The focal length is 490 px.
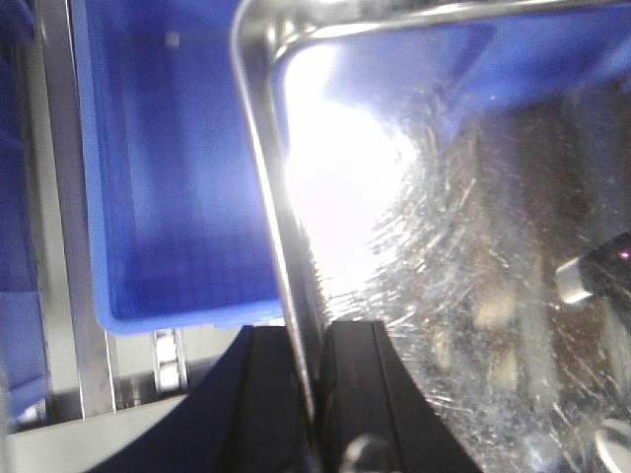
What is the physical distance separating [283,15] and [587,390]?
0.552ft

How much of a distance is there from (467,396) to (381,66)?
0.118m

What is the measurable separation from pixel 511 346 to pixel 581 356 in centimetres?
2.9

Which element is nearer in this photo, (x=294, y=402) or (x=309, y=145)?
(x=294, y=402)

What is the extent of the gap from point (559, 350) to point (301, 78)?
133 mm

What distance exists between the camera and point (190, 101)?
2.137ft

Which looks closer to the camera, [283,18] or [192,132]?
[283,18]

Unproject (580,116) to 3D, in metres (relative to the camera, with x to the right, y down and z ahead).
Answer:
(0.109, -0.039, 0.195)

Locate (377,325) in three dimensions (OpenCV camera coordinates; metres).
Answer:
(0.016, 0.025, 0.110)

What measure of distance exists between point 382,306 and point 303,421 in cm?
7.8

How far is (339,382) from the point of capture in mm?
88

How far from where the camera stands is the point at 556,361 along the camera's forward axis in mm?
173

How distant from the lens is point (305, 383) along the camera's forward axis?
98 millimetres

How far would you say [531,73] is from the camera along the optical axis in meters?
0.189

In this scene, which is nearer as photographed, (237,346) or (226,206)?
(237,346)

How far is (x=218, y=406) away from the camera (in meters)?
0.082

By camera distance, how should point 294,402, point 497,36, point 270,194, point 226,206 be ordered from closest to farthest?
1. point 294,402
2. point 270,194
3. point 497,36
4. point 226,206

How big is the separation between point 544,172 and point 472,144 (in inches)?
1.22

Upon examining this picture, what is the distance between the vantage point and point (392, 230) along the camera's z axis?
167mm

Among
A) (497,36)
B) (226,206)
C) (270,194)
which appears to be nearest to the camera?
(270,194)

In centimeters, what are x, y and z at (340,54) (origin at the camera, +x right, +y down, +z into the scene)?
(1.3, -5.8, 17.5)

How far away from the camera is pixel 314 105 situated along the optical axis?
0.572ft

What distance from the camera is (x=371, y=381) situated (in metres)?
0.089
